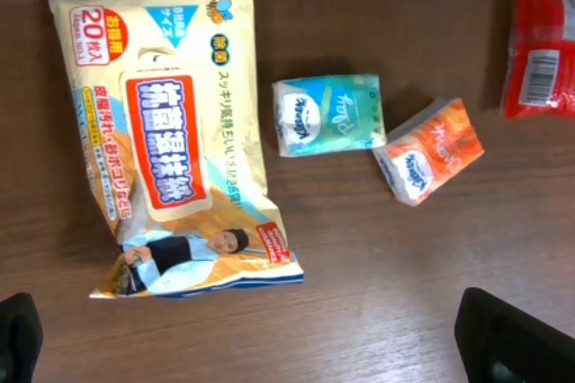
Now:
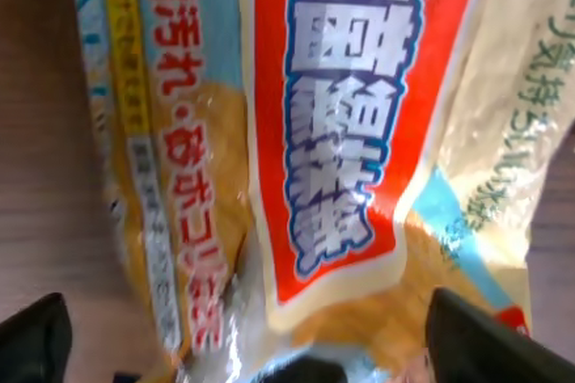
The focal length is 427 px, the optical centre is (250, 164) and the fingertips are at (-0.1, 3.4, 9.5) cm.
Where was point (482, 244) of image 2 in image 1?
[250, 198]
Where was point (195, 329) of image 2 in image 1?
[121, 211]
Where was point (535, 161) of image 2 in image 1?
[236, 148]
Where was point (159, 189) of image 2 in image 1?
[104, 162]
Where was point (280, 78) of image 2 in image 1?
[143, 133]
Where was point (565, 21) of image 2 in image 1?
[225, 102]
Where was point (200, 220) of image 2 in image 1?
[118, 171]
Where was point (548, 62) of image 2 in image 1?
[225, 115]
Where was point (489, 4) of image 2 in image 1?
[201, 101]
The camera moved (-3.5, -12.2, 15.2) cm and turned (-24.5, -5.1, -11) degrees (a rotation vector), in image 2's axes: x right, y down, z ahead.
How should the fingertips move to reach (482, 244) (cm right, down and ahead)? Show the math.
In image 1: (250, 198)
Lens distortion: small
Without the rotation = (250, 198) rotated by (24.5, 5.1, 11) degrees = (301, 13)
Shift in y = 13 - 244 = -231 px
Pixels from centre = 13 - 164 = -151 px
Depth = (focal length * move down - pixels from centre * move ahead) / shift = (427 * (-12.2) - (-151) * 15.2) / (-231) = (-5209.4 - (-2295.2)) / (-231) = -2914.2 / (-231) = 12.6 cm
Right of the camera = (x - centre x) * depth / focal length = (482 - 250) * 12.6 / 427 = 6.8 cm
Down from the camera = (y - centre y) * depth / focal length = (244 - 164) * 12.6 / 427 = 2.4 cm
Offset = (right, down, depth) - fingertips = (6.8, 2.4, 12.6) - (-0.1, 3.4, 9.5) = (6.9, -1.0, 3.1) cm
Would closing now pinch that exact spot? no
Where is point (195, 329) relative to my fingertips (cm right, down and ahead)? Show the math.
In image 1: (121, 211)
Lens distortion: small
Without the rotation = (121, 211) rotated by (24.5, 5.1, 11) degrees = (167, 2)
Shift in y = 2 - 329 = -327 px
Pixels from centre = 2 - 164 = -162 px
Depth = (focal length * move down - pixels from centre * move ahead) / shift = (427 * (-12.2) - (-162) * 15.2) / (-327) = (-5209.4 - (-2462.4)) / (-327) = -2747 / (-327) = 8.4 cm
Right of the camera = (x - centre x) * depth / focal length = (195 - 250) * 8.4 / 427 = -1.1 cm
Down from the camera = (y - centre y) * depth / focal length = (329 - 164) * 8.4 / 427 = 3.2 cm
Offset = (right, down, depth) - fingertips = (-1.1, 3.2, 8.4) - (-0.1, 3.4, 9.5) = (-1.0, -0.2, -1.1) cm
Would closing now pinch that exact spot? yes
